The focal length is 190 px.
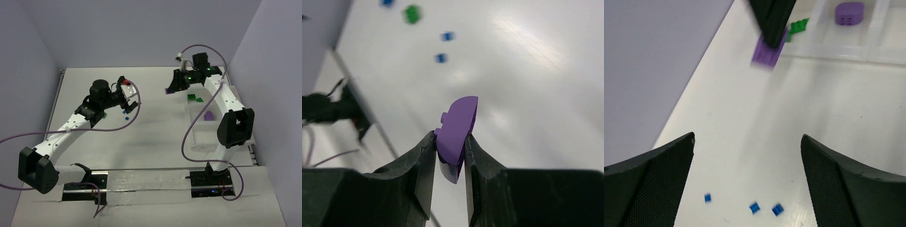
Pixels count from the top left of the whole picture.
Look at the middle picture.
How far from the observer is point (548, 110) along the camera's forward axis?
29.6 centimetres

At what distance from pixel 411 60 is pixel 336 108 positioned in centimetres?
27.6

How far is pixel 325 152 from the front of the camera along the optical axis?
78.3cm

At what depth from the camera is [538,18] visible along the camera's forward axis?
0.978 ft

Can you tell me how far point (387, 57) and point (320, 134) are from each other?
1.799 feet

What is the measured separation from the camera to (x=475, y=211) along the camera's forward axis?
2.66 inches

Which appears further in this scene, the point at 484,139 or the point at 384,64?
the point at 384,64

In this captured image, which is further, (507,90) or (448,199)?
(448,199)

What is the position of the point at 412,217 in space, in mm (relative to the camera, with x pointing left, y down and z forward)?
(18, 43, 76)

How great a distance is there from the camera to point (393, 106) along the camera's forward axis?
0.513 metres

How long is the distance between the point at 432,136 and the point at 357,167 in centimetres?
63.9

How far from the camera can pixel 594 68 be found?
260mm

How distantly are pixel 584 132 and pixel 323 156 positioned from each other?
3.097ft

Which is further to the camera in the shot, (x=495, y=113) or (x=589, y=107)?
(x=495, y=113)

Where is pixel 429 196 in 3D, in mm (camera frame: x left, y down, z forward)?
(16, 50, 110)

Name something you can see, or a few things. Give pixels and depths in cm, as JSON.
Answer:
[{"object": "single green brick", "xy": [411, 13], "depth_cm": 43.1}, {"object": "flat purple brick", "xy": [458, 127], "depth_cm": 13.7}]

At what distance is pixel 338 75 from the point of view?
2.213ft

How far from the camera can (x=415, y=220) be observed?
80 millimetres
